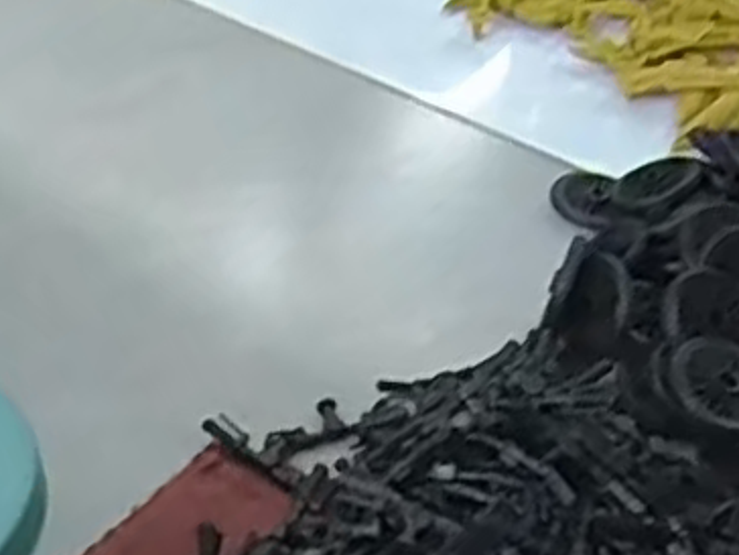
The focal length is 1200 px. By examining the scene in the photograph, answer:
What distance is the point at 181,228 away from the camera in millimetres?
496

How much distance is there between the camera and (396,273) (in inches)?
19.32

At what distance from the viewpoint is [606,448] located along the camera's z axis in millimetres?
372

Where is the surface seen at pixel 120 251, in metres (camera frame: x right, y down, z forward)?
(-0.101, -0.011, 0.487)

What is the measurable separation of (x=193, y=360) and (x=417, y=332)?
8.5cm

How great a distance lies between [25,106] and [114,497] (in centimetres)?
24.2

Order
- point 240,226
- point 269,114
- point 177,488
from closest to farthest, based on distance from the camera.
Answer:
1. point 177,488
2. point 240,226
3. point 269,114

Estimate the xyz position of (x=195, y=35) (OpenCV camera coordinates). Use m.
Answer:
(-0.089, -0.124, 0.610)

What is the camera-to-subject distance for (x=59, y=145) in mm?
539

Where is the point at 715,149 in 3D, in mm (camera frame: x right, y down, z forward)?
(149, -55, 523)

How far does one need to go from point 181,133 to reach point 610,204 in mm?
193

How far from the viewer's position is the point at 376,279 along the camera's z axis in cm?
48.5

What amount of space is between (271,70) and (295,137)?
0.208ft

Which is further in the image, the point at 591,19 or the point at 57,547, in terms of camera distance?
the point at 591,19

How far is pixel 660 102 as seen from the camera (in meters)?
0.590

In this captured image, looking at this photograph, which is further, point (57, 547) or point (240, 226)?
point (240, 226)

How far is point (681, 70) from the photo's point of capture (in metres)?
0.583

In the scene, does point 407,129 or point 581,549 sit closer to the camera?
point 581,549

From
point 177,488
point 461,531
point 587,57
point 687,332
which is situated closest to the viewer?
point 461,531

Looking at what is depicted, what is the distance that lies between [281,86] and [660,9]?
0.219 meters

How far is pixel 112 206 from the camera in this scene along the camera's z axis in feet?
1.669

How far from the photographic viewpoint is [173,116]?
1.816 feet

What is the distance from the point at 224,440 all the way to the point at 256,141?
0.180m
